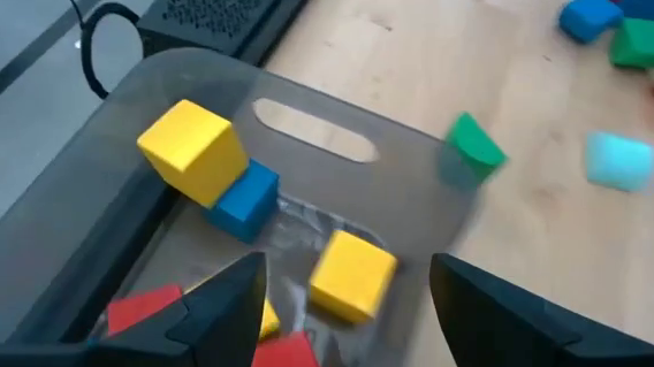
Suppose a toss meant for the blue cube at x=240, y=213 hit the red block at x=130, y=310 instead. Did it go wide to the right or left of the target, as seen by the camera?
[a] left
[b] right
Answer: [a]
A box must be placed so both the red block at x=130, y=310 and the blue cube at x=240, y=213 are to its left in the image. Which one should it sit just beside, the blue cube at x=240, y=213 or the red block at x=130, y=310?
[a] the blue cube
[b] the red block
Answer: [a]
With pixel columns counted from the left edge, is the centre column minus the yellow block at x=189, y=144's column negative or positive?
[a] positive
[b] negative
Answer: [a]
